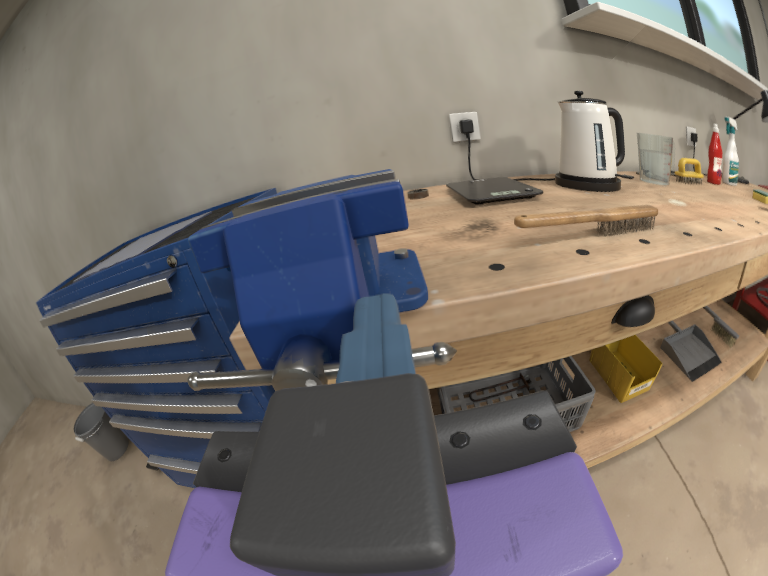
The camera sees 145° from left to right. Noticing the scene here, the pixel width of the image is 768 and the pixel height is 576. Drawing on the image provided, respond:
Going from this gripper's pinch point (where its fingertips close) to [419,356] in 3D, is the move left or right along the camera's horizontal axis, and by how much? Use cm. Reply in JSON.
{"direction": "right", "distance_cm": 2.0}

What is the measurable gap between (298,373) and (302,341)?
22 millimetres

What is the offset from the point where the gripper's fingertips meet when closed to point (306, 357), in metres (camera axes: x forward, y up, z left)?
(-0.010, -0.020, 0.037)

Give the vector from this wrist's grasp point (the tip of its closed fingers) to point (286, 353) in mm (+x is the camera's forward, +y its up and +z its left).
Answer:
(-7, -19, 49)

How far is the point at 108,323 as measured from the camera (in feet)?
1.509

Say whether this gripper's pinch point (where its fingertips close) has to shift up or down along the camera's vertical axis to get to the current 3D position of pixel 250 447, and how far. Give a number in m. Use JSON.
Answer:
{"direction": "down", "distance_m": 0.027}

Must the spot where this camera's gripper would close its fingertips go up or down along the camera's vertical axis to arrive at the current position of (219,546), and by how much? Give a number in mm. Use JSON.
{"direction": "down", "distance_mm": 39}

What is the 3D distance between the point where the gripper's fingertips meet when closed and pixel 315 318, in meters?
0.036

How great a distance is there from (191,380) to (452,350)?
6.13 inches

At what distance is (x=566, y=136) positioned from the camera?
562 mm

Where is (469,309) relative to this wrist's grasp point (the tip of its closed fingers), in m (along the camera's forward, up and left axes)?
(0.125, -0.005, -0.084)

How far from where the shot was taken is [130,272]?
0.410m

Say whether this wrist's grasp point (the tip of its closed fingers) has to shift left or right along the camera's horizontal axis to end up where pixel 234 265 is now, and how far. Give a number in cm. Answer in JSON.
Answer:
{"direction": "left", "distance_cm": 8.5}

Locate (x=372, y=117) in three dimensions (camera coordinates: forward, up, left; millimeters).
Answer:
(745, 470, 32)

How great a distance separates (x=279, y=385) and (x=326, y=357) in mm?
30

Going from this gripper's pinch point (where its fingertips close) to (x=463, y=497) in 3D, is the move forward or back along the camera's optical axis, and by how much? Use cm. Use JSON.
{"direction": "back", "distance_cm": 11.0}

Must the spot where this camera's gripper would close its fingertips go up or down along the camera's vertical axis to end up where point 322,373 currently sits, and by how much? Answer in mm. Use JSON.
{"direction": "down", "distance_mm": 28}

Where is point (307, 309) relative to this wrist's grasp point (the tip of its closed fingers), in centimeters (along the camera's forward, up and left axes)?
(0.4, 0.4, 3.9)

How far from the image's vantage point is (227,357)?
19.55 inches

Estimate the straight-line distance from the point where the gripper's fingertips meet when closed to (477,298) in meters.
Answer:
0.151
